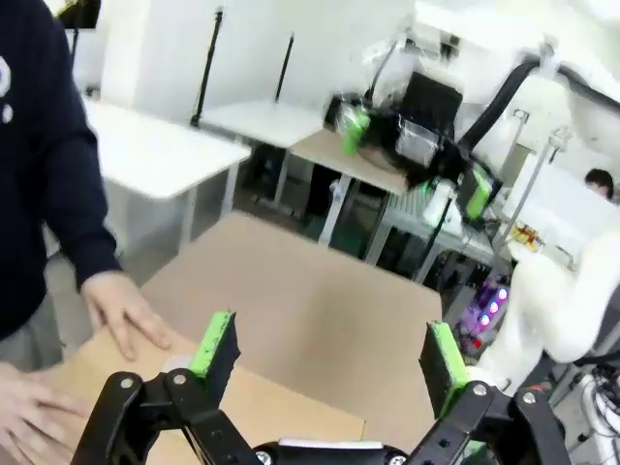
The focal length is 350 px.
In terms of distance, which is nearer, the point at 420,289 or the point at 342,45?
the point at 420,289

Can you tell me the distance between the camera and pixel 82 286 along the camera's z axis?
1.323 feet

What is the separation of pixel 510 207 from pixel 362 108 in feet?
5.828

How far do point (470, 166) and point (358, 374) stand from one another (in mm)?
445

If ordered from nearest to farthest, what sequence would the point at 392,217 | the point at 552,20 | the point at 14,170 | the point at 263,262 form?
the point at 14,170 → the point at 263,262 → the point at 392,217 → the point at 552,20

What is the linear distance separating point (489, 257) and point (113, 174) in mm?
1587

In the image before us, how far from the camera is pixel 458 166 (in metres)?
0.260

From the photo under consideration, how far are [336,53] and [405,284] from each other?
2.468 meters

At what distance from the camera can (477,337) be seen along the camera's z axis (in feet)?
6.430

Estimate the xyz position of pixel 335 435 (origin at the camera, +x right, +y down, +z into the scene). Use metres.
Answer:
(0.028, 0.226, 0.358)

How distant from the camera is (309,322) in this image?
659mm

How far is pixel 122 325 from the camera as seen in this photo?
0.384 metres

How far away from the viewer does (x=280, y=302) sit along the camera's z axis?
68.3 cm

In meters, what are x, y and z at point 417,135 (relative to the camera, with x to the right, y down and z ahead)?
(0.085, -0.082, 0.265)

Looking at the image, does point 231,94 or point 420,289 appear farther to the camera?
point 231,94

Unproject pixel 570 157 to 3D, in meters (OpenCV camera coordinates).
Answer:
(2.152, -0.667, 2.313)

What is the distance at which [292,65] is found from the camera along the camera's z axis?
2.832 metres

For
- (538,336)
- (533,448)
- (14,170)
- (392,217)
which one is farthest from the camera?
(392,217)

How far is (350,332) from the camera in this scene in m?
0.663

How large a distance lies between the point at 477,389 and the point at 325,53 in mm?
3065

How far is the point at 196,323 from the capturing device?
0.578 m

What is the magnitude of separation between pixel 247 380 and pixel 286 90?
9.728 ft

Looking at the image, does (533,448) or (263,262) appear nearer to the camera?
(533,448)
